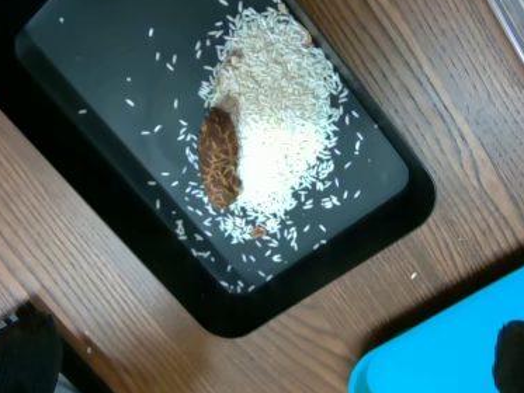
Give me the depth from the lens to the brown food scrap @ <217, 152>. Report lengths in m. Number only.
0.293
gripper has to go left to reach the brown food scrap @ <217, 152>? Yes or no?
Yes
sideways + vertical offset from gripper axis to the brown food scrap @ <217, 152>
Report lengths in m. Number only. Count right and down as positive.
-0.040, 0.042
